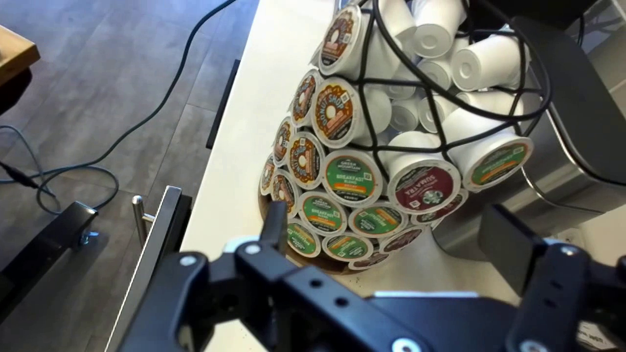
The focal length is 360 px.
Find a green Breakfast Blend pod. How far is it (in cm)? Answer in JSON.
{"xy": [352, 178], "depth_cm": 27.5}
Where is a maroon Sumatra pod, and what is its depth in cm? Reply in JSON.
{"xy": [425, 190], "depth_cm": 25.1}
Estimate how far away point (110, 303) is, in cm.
107.1
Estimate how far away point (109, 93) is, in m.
1.430
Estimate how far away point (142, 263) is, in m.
0.407
